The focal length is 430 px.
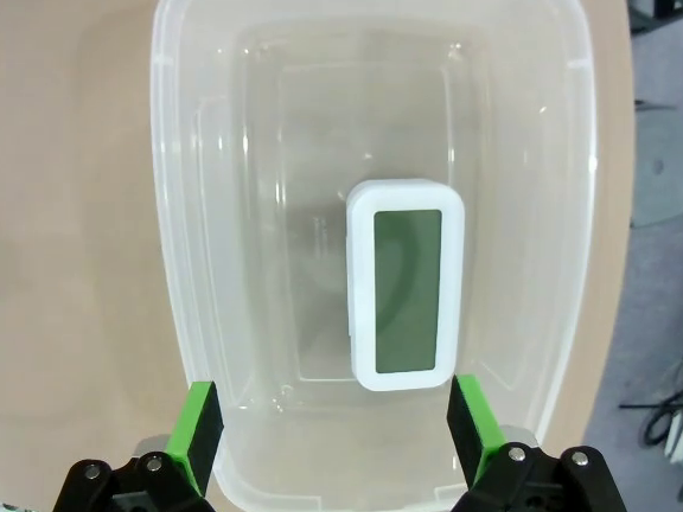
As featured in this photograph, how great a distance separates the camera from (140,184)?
0.284 metres

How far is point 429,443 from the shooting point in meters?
0.363

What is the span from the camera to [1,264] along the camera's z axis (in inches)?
11.58

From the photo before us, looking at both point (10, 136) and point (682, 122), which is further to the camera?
point (682, 122)

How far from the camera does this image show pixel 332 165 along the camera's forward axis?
28.7cm

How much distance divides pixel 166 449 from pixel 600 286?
352mm

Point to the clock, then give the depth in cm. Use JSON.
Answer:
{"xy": [406, 283], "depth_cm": 26.2}

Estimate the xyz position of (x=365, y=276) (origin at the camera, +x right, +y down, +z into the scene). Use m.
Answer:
(0.015, 0.012, 0.259)

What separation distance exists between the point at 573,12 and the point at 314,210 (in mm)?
205

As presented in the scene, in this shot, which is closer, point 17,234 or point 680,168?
point 17,234

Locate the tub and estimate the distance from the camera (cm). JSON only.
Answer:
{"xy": [176, 210], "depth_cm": 19.2}

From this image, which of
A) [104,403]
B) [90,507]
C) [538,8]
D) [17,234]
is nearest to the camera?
[90,507]

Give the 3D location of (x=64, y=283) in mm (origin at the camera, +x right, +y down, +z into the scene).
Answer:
(-226, 21, 303)

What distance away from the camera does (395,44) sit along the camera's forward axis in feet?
0.862

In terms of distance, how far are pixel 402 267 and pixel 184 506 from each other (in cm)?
20.0

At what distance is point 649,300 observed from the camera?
1386mm

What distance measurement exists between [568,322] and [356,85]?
19.7cm

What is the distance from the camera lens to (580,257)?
0.208 m

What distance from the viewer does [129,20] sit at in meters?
0.247
